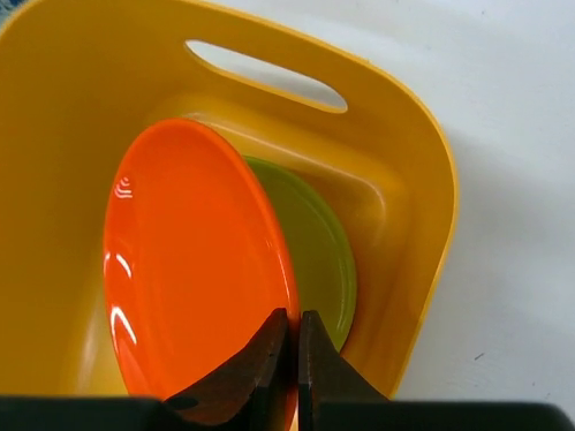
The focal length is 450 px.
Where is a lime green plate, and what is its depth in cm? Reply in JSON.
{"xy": [315, 233], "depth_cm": 24.7}
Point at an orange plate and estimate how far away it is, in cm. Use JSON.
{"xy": [199, 267], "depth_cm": 19.2}
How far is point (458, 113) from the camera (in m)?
0.265
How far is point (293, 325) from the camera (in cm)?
12.9
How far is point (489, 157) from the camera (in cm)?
26.4
